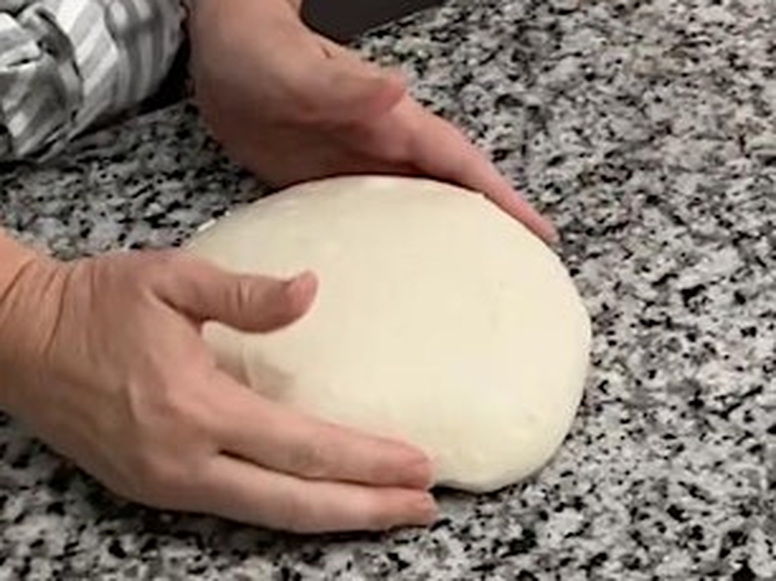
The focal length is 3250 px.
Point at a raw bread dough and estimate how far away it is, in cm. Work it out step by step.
Location: (414, 320)
Endpoints: (211, 224), (576, 407)
Span in pixels = sqrt((576 - 211)**2 + (407 - 224)**2) = 408 px
Real span ~ 15.5 cm
Distance = focal length * real span / span in pixels = 3250 * 15.5 / 408 = 123.5 cm
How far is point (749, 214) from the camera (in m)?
1.322
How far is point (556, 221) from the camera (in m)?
1.333
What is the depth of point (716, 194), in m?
1.334
